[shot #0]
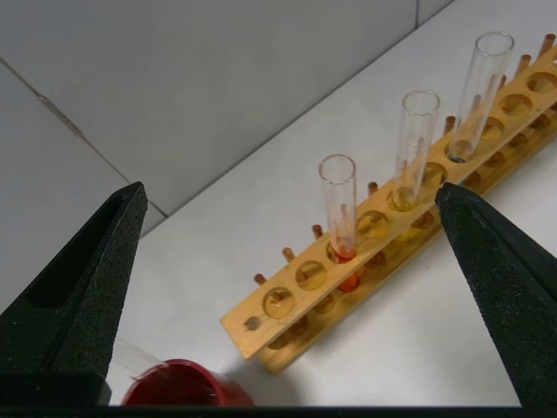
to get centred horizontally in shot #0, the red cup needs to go right.
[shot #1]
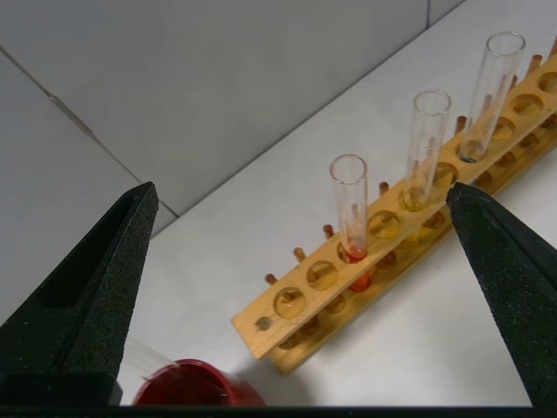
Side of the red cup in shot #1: left.
